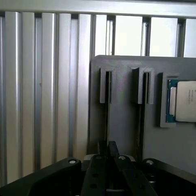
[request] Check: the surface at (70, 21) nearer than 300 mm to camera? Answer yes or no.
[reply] yes
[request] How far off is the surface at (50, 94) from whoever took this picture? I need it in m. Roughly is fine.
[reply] around 0.18 m
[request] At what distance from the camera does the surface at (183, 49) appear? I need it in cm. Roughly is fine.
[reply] around 18 cm
